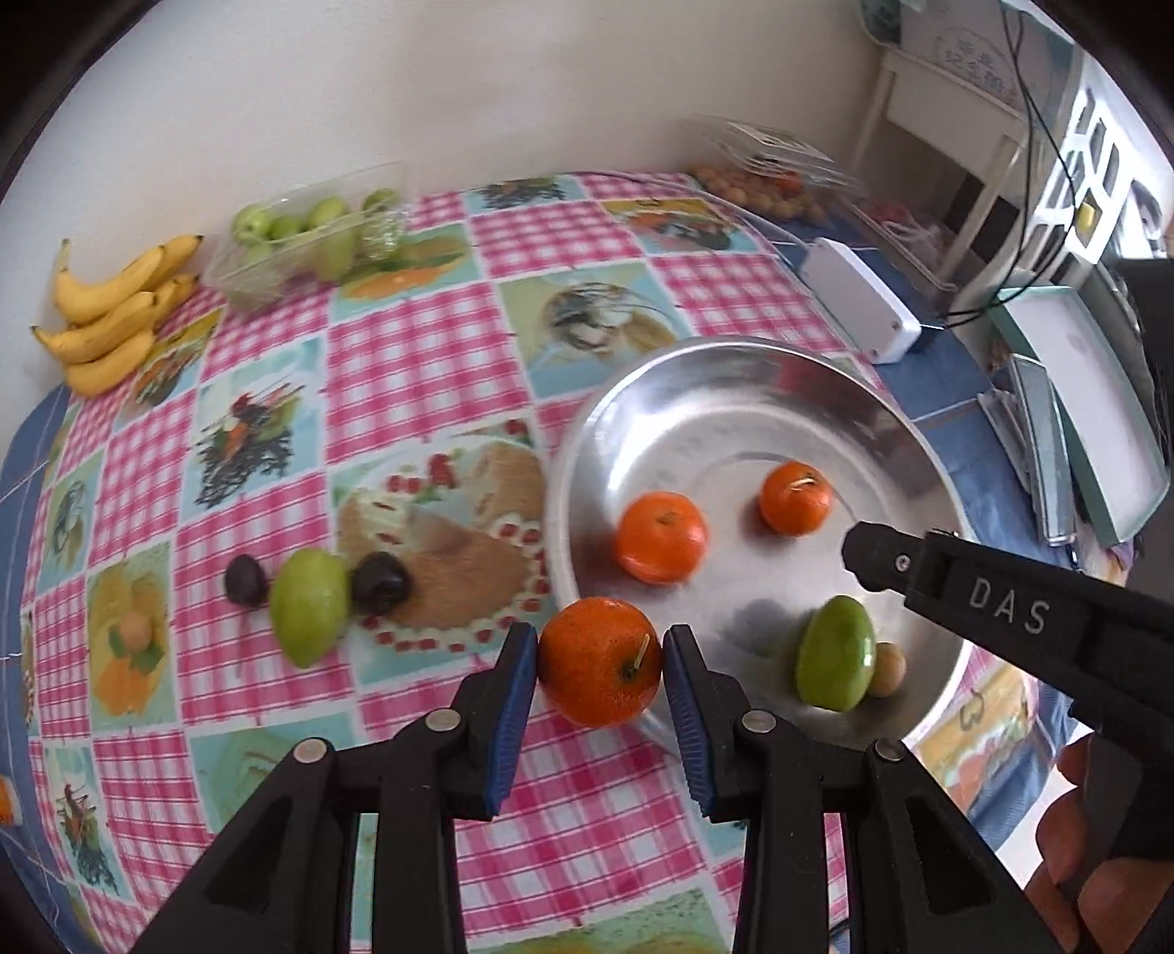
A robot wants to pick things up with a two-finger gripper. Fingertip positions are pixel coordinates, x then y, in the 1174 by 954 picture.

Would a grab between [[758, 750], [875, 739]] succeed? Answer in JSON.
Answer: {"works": false, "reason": "misses"}

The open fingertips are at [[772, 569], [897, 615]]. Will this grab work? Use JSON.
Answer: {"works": false, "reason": "slips"}

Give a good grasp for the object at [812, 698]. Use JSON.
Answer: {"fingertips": [[755, 651], [878, 668]]}

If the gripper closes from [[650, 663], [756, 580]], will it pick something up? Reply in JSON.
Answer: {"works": false, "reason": "misses"}

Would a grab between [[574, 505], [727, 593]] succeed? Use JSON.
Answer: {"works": false, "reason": "blocked"}

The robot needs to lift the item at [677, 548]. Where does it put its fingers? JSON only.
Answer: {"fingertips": [[597, 517], [714, 581]]}

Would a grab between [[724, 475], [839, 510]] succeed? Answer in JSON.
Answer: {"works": true}

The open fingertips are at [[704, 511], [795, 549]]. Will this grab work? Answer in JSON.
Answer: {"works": false, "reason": "finger_hits_object"}

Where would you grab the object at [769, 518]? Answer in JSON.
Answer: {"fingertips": [[745, 469], [823, 551]]}

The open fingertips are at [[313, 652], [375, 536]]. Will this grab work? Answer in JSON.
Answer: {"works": false, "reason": "finger_hits_object"}

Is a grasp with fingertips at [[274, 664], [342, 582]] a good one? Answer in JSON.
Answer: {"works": false, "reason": "finger_hits_object"}

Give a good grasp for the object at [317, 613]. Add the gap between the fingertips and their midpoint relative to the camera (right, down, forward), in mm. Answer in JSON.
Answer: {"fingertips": [[313, 545], [371, 651]], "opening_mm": 62, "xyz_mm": [-116, 35, 179]}

